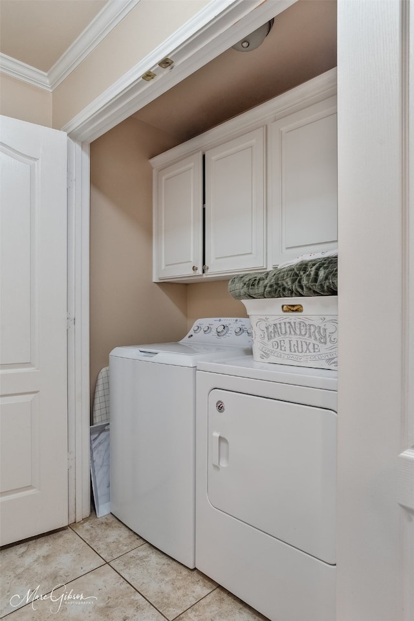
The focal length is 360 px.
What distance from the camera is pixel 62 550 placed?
174cm

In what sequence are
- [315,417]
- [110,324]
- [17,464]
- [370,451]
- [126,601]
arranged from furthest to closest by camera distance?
[110,324]
[17,464]
[126,601]
[315,417]
[370,451]

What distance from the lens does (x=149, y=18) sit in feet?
4.72

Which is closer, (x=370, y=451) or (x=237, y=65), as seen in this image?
(x=370, y=451)

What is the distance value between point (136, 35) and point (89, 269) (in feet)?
3.89

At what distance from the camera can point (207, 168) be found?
7.10ft

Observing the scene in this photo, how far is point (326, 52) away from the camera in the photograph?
1744mm

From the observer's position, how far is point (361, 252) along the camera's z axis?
800 mm

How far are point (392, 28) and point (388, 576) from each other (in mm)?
1119

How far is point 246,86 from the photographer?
202 centimetres

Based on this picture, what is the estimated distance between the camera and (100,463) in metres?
2.14

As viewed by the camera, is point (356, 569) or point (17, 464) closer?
point (356, 569)

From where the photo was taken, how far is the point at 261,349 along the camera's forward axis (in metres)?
1.47

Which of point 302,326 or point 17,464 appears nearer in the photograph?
point 302,326

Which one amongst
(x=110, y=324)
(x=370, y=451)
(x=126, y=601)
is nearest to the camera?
(x=370, y=451)

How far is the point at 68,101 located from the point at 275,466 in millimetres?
2077

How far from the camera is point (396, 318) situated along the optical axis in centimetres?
74

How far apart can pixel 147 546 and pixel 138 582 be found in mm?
257

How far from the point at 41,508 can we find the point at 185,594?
2.82 ft

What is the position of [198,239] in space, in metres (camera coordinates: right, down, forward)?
(-0.05, -0.43, 2.21)

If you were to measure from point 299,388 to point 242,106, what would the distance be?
1816 millimetres

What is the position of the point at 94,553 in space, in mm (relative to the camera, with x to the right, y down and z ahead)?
(-529, 1136, 1708)

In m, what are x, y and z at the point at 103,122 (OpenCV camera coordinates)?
(-0.51, -0.93, 1.80)
